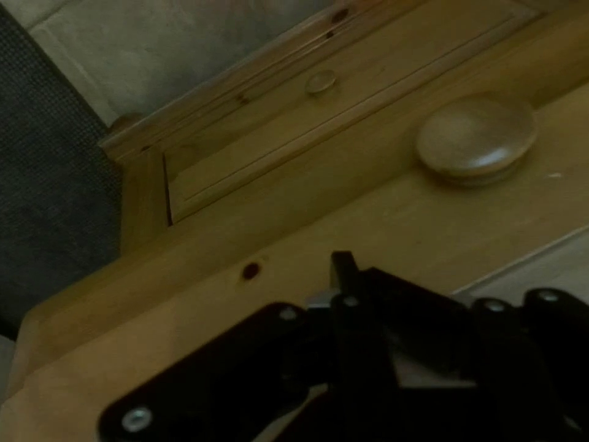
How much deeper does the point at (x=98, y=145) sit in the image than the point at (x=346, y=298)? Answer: 0.656 meters
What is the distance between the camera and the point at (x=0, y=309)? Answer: 1.022 meters
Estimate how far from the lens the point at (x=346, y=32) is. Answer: 0.726 meters
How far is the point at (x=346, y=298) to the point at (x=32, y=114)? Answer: 0.845 meters
